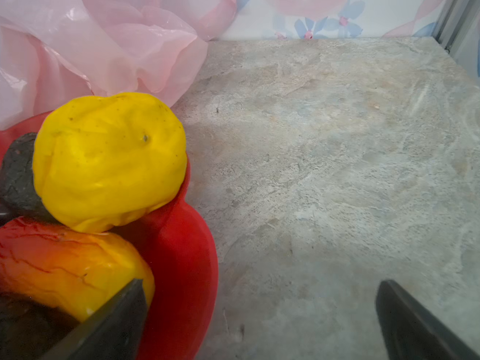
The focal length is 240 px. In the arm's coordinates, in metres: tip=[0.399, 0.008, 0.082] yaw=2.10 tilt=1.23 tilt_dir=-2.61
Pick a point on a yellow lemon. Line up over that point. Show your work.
Yellow lemon: at (109, 157)
Where the gripper would land: (261, 333)
Error right in the image ≈ -0.066 m
Error up in the image ≈ 0.047 m
Image right, in the arm's axes = (cos(yaw), sin(yaw)) = (cos(2.10), sin(2.10)) = (-0.505, 0.863)
Image up, in the arm's axes = (-sin(yaw), cos(yaw)) = (-0.863, -0.505)
Move = error right · image right + error up · image up = -0.066 · (-0.505, 0.863) + 0.047 · (-0.863, -0.505) = (-0.007, -0.081) m
New position = tip + move = (0.399, 0.008) + (-0.007, -0.081) = (0.392, -0.073) m
Distance to move = √((-0.007)² + (-0.081)²) = 0.081 m
Lined up already (within 0.02 m)? 0.081 ≥ 0.02, so no
